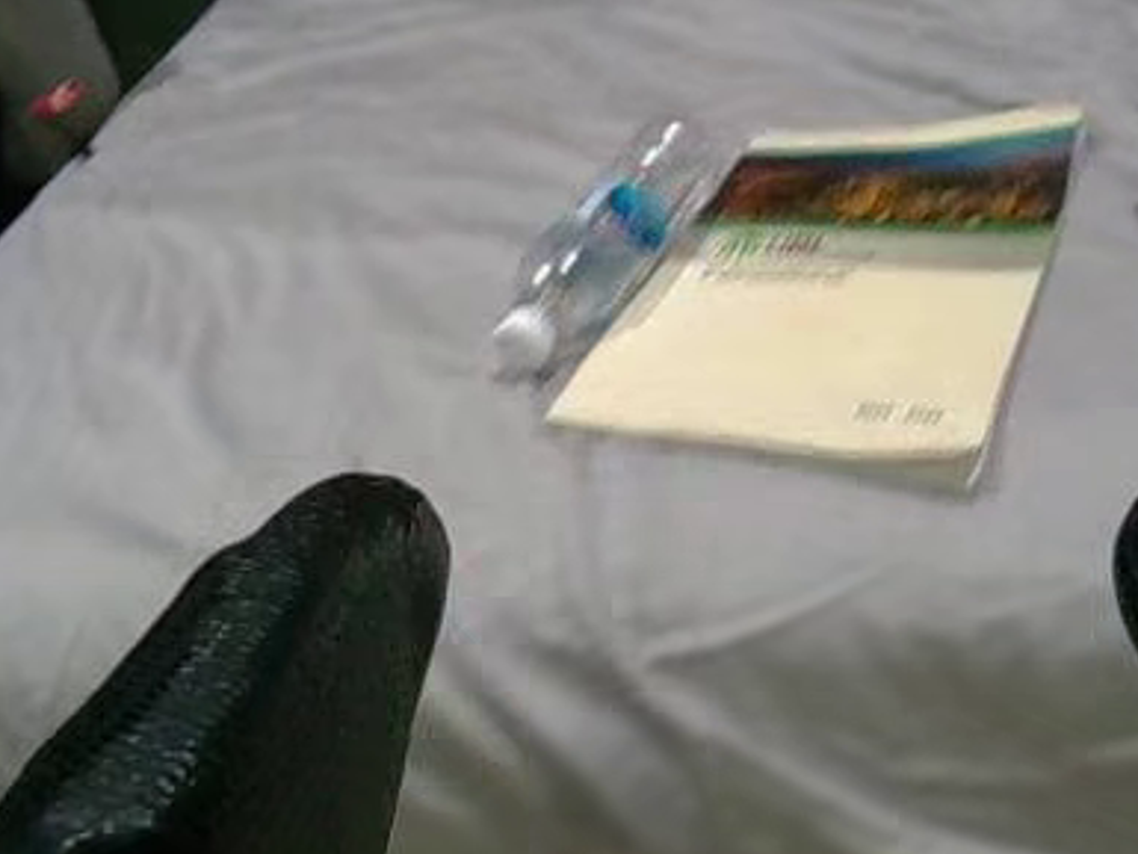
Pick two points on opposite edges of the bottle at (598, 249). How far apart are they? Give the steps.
True span ≈ 4.8 cm
Edge pixels: (565, 218), (636, 285)
Apparent span = √((636 − 565)² + (285 − 218)²) = 98 px
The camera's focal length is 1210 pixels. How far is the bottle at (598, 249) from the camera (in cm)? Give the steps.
Distance = focal length × true span / apparent span = 1210 × 4.8 / 98 = 59.3 cm
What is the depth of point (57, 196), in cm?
85.6
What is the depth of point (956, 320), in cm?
53.8
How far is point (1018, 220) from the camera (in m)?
0.586
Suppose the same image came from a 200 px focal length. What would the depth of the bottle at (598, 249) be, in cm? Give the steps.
Distance = focal length × true span / apparent span = 200 × 4.8 / 98 = 9.8 cm
